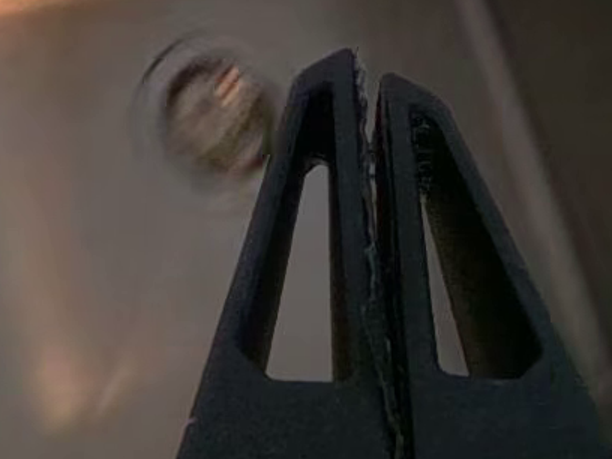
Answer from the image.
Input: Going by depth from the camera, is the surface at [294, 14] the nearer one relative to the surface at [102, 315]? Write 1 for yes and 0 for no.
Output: 0
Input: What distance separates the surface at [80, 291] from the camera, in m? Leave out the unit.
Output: 0.543
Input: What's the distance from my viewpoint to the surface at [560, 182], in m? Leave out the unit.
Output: 0.702
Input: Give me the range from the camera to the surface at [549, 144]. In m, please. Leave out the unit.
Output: 0.702
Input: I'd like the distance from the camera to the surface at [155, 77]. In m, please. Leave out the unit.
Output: 0.599
